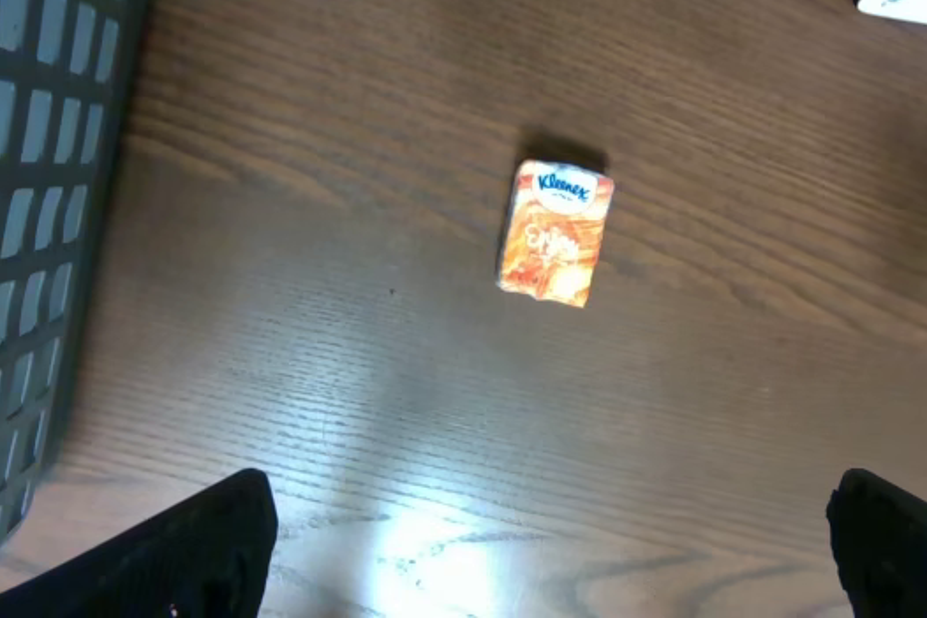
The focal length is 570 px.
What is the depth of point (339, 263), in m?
0.32
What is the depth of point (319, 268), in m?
0.32
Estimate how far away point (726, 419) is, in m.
0.39
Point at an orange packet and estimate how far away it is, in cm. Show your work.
Position in the image: (561, 194)
Opposite edges: (538, 298), (568, 164)
Size in pixels = √((568 - 538)² + (298 - 164)²) = 137 px
True size ≈ 7.5 cm
Distance = focal length · true size / size in pixels = 570 · 7.5 / 137 = 31.2 cm
